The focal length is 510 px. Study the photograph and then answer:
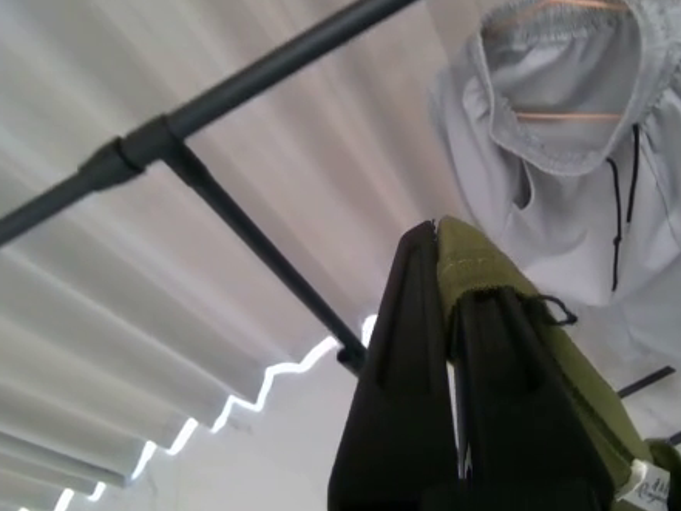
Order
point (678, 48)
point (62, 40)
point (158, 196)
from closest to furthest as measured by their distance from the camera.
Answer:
1. point (678, 48)
2. point (62, 40)
3. point (158, 196)

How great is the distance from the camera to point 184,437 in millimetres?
1667

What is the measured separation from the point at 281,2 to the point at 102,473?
1505 mm

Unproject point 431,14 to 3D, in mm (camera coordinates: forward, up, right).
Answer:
(944, 465, 176)

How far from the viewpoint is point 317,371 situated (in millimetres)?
1579

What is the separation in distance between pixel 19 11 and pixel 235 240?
58.4 centimetres

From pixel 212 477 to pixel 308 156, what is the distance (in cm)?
102.2

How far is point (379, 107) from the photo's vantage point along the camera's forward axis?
1.057 meters

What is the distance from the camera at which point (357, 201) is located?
1223mm

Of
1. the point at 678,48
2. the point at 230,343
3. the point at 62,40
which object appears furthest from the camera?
the point at 230,343

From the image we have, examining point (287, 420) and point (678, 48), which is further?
point (287, 420)

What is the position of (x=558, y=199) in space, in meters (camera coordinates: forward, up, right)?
(0.579, 0.067, 0.263)

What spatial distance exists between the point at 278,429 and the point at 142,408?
15.50 inches

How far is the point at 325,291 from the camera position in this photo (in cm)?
140.7

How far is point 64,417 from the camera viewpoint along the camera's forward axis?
1.451 meters

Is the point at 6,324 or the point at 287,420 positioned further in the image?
the point at 287,420

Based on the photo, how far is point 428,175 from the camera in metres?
1.223

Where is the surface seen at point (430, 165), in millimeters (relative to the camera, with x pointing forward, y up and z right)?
(1203, 218, 220)

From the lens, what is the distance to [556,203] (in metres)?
0.583

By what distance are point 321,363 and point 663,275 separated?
3.789ft

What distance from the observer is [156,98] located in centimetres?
89.7

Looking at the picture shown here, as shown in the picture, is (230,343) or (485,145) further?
(230,343)

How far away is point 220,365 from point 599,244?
1181 millimetres
